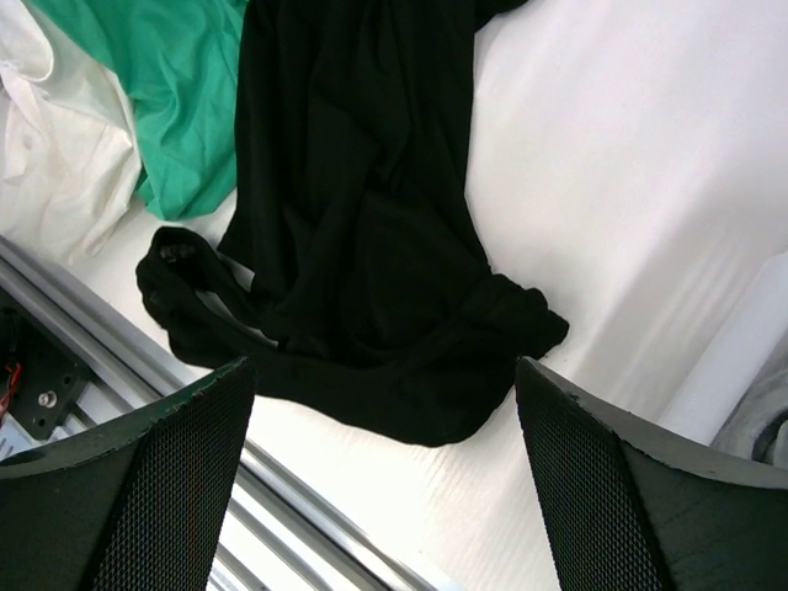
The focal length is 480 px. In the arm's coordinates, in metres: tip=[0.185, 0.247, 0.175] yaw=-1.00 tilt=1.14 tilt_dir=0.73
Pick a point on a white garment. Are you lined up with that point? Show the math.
White garment: pixel (72, 156)
Going straight down, the gripper lands at: (460, 390)
Gap right in the picture ≈ -0.298 m
Gap up in the picture ≈ 0.182 m
Picture right, in the arm's axes = (cos(yaw), sin(yaw)) = (cos(-1.00), sin(-1.00)) = (0.540, -0.841)
Picture up, in the arm's axes = (-sin(yaw), cos(yaw)) = (0.841, 0.540)
Move = gap right × picture right + gap up × picture up = -0.298 × (0.540, -0.841) + 0.182 × (0.841, 0.540) = (-0.008, 0.349) m
Goal = tip + move = (0.185, 0.247) + (-0.008, 0.349) = (0.177, 0.596) m
Distance to move = √((-0.008)² + 0.349²) = 0.349 m
Lined up (within 0.02 m)? 0.349 ≥ 0.02, so no
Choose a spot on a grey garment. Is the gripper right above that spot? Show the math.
Grey garment: pixel (754, 434)
Going straight down, the gripper lands at: (460, 390)
Gap right in the picture ≈ 0.118 m
Gap up in the picture ≈ -0.021 m
Picture right, in the arm's axes = (cos(yaw), sin(yaw)) = (cos(-1.00), sin(-1.00)) = (0.540, -0.841)
Picture up, in the arm's axes = (-sin(yaw), cos(yaw)) = (0.841, 0.540)
Move = gap right × picture right + gap up × picture up = 0.118 × (0.540, -0.841) + (-0.021) × (0.841, 0.540) = (0.046, -0.111) m
Goal = tip + move = (0.185, 0.247) + (0.046, -0.111) = (0.231, 0.136) m
Distance to move = √(0.046² + (-0.111)²) = 0.120 m
Lined up (within 0.02 m)? 0.120 ≥ 0.02, so no
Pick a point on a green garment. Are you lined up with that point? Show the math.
Green garment: pixel (170, 52)
Going straight down, the gripper lands at: (460, 390)
Gap right in the picture ≈ -0.192 m
Gap up in the picture ≈ 0.235 m
Picture right, in the arm's axes = (cos(yaw), sin(yaw)) = (cos(-1.00), sin(-1.00)) = (0.540, -0.841)
Picture up, in the arm's axes = (-sin(yaw), cos(yaw)) = (0.841, 0.540)
Move = gap right × picture right + gap up × picture up = -0.192 × (0.540, -0.841) + 0.235 × (0.841, 0.540) = (0.094, 0.288) m
Goal = tip + move = (0.185, 0.247) + (0.094, 0.288) = (0.279, 0.535) m
Distance to move = √(0.094² + 0.288²) = 0.303 m
Lined up (within 0.02 m)? 0.303 ≥ 0.02, so no
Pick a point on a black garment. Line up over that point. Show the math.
Black garment: pixel (398, 331)
Going straight down, the gripper lands at: (460, 390)
Gap right in the picture ≈ -0.039 m
Gap up in the picture ≈ 0.037 m
Picture right, in the arm's axes = (cos(yaw), sin(yaw)) = (cos(-1.00), sin(-1.00)) = (0.540, -0.841)
Picture up, in the arm's axes = (-sin(yaw), cos(yaw)) = (0.841, 0.540)
Move = gap right × picture right + gap up × picture up = -0.039 × (0.540, -0.841) + 0.037 × (0.841, 0.540) = (0.010, 0.053) m
Goal = tip + move = (0.185, 0.247) + (0.010, 0.053) = (0.195, 0.300) m
Distance to move = √(0.010² + 0.053²) = 0.054 m
Lined up before the move (within 0.02 m)? 0.054 ≥ 0.02, so no
